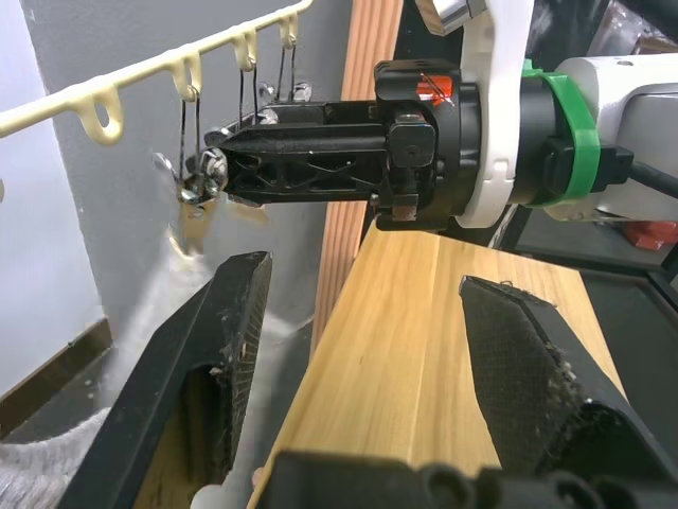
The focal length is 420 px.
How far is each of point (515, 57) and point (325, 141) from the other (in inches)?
2.35

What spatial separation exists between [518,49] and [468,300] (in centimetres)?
7.3

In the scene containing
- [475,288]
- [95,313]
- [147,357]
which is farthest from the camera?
[95,313]

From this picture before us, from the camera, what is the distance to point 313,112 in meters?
0.160

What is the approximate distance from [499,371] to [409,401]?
0.267m

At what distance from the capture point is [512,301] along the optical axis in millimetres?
84

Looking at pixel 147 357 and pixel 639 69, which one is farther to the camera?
pixel 639 69

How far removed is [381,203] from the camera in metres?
0.137

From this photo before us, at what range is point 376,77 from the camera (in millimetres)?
131

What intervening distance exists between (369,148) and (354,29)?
0.310 meters

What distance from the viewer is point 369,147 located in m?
0.126

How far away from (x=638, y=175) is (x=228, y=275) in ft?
0.429

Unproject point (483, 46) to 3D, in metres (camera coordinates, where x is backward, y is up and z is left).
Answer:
(-0.119, 0.060, -0.042)

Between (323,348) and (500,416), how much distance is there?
30.3cm

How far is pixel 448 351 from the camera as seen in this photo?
37.4 centimetres

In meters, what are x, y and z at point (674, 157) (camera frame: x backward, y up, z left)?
(-0.129, 0.030, -0.105)

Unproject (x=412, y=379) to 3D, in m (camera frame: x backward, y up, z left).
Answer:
(-0.350, -0.106, -0.062)

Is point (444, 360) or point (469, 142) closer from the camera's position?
point (469, 142)

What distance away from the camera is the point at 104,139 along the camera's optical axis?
0.352 feet

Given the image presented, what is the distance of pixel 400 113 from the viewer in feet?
0.412

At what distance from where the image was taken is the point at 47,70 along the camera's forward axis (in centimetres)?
73.5

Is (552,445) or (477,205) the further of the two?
(477,205)

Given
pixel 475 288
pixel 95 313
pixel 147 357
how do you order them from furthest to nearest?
pixel 95 313, pixel 475 288, pixel 147 357
